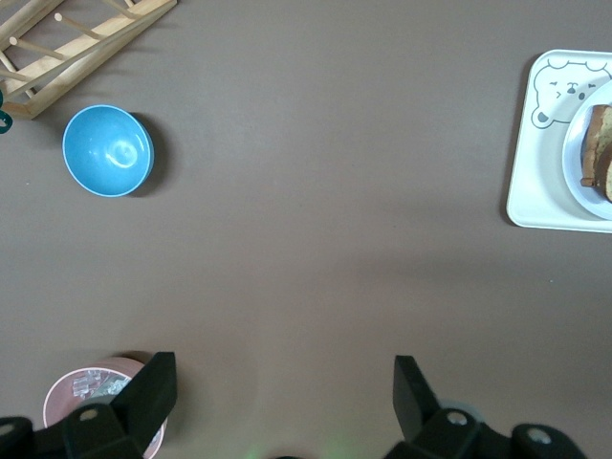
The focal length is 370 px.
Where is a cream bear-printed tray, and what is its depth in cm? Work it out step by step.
Position in the image: (564, 76)
Edges: (559, 50), (559, 229)
Apparent size = 229 - 50 = 179 px
Physical size ~ 27.4 cm
Distance = focal length * physical size / apparent size = 370 * 27.4 / 179 = 56.6 cm
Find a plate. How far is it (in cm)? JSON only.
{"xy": [587, 196], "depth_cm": 55.9}
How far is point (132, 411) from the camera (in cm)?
11.5
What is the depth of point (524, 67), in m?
0.559
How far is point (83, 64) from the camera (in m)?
0.560
